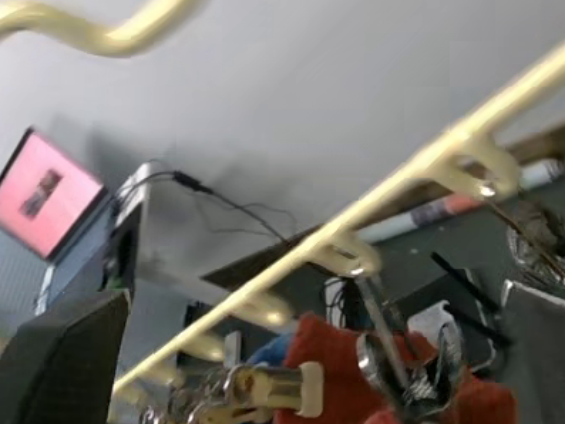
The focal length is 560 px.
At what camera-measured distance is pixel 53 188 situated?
4.095 feet

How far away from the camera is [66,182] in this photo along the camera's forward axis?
1.22 m

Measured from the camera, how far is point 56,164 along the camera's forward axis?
1.21 m

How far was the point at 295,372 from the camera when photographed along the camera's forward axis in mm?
220

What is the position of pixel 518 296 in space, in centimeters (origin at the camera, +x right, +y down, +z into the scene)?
(4.5, 1.6, 10.5)

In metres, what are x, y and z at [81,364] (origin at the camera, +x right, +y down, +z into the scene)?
(-0.030, 0.023, 0.080)

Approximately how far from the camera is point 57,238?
52.24 inches

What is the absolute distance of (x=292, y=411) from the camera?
8.66 inches

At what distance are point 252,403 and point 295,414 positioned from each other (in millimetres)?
21

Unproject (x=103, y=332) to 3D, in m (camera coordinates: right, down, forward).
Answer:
(-0.030, 0.020, 0.090)

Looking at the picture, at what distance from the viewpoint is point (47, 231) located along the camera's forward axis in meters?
1.33

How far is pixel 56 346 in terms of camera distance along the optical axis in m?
0.07

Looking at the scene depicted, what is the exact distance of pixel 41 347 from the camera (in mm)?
72
